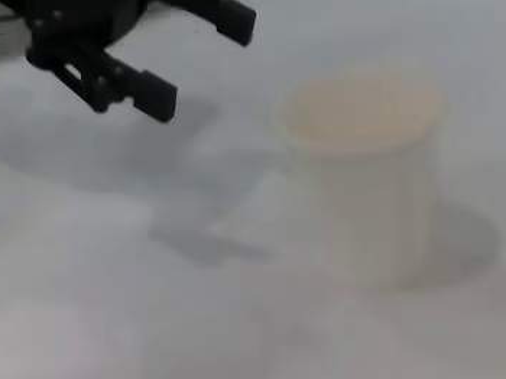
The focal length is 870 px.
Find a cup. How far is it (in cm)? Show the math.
Position in the image: (360, 126)
Endpoints: (361, 67), (361, 287)
Apparent span = 287 − 67 = 220 px
True span ≈ 10.2 cm
Depth = focal length × true span / apparent span = 870 × 10.2 / 220 = 40.3 cm
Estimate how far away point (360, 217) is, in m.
0.379
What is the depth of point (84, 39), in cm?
38.9
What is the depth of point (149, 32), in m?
0.699
